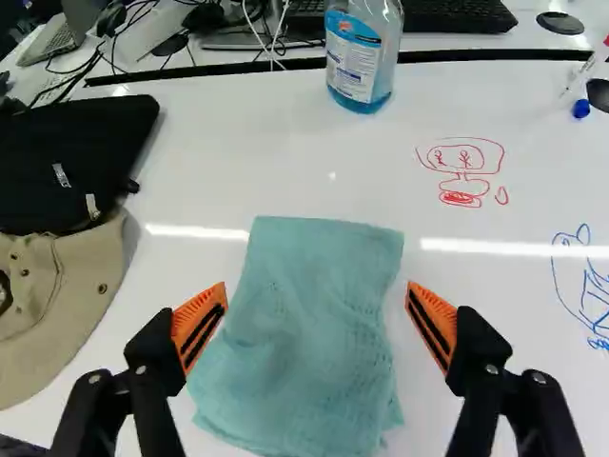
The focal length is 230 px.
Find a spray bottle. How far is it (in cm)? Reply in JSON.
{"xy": [363, 56], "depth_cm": 29.5}
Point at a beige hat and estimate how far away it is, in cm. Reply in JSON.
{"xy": [62, 296], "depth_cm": 27.2}
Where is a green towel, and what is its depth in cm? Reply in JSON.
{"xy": [304, 338], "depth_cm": 21.3}
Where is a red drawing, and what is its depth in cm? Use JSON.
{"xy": [462, 168], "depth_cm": 30.6}
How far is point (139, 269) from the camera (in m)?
0.29
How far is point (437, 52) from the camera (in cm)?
41.4
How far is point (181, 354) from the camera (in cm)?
11.9
